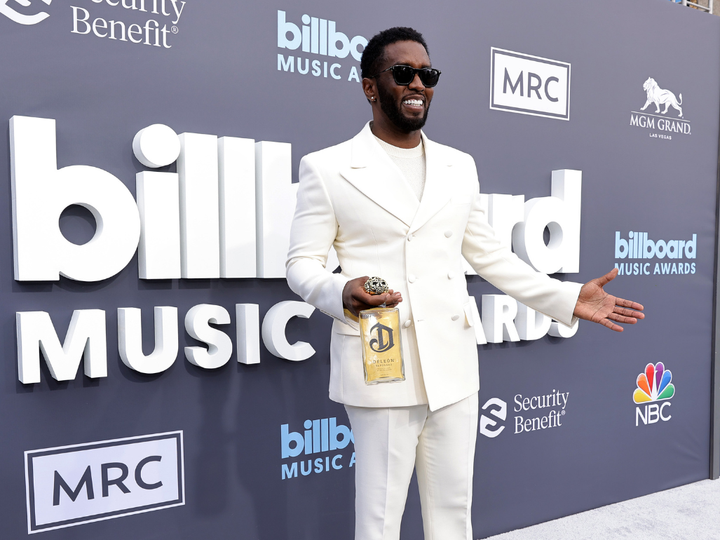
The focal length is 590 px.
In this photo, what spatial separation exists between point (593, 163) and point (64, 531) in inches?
101

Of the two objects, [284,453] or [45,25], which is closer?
[45,25]

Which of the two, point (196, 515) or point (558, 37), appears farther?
point (558, 37)

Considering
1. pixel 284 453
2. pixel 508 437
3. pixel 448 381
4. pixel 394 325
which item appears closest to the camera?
pixel 394 325

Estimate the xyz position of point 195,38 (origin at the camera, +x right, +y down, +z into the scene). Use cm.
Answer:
(-53, -75, 193)

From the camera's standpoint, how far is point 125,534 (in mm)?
1864

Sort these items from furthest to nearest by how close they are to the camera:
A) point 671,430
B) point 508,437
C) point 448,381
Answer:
point 671,430, point 508,437, point 448,381

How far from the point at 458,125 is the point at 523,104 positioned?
1.20ft

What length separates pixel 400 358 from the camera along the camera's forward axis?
3.99 ft

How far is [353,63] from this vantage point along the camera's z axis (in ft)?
7.24

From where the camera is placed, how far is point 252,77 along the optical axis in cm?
202

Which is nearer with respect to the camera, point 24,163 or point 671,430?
point 24,163

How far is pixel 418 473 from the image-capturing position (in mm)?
1516

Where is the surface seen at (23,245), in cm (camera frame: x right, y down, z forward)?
(-94, -7, 166)

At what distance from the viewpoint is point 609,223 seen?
2.82m

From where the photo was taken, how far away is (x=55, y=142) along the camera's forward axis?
1.71 m

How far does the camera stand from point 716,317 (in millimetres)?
3152

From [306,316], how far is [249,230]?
0.35 meters

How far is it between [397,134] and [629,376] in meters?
2.08

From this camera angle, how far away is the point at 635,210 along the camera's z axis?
2894 mm

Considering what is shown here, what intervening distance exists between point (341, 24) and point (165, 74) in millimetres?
682

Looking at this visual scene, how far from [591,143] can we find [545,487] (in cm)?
160

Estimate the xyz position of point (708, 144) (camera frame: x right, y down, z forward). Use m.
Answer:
(1.84, -0.67, 3.12)
